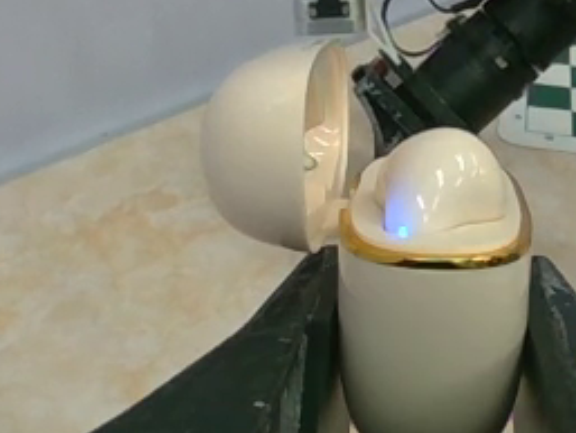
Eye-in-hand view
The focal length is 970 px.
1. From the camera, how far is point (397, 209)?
I'd say 0.107 m.
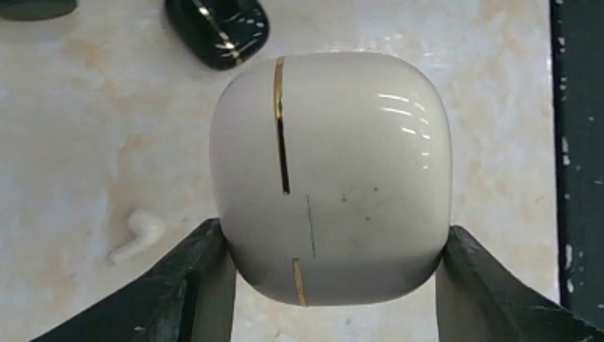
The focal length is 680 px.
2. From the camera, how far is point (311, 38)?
I'd say 0.379 m.
